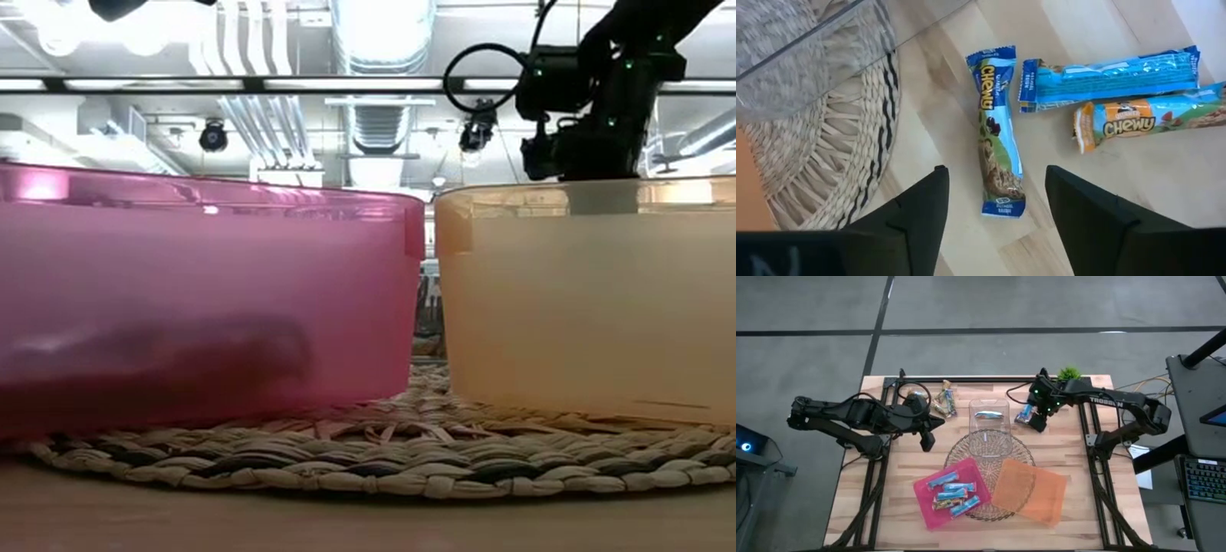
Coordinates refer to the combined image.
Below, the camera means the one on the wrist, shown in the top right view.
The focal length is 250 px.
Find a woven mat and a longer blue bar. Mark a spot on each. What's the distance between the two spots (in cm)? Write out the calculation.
Woven mat: pixel (821, 146), depth ≈ 21.4 cm
Longer blue bar: pixel (1111, 76), depth ≈ 17.8 cm
Difference across the image ≈ 23.7 cm
Depth difference = 21.4 - 17.8 = 3.6 cm
Distance = sqrt(difference across the image^2 + depth difference^2) = sqrt(23.7^2 + 3.6^2) = 24.0 cm
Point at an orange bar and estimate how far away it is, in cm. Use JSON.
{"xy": [1153, 115], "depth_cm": 17.5}
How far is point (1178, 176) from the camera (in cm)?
19.8
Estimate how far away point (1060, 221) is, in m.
0.091
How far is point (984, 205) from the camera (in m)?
0.202
